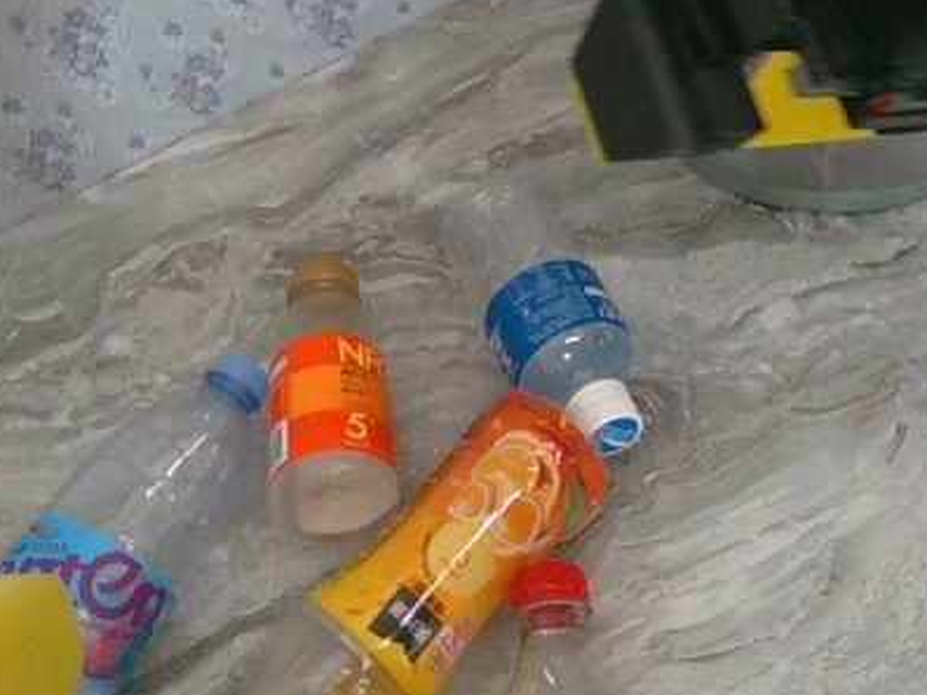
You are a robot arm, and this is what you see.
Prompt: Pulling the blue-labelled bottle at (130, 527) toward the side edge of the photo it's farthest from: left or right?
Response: Right.

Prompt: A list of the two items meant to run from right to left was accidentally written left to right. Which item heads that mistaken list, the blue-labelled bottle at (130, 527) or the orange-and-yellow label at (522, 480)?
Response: The blue-labelled bottle.

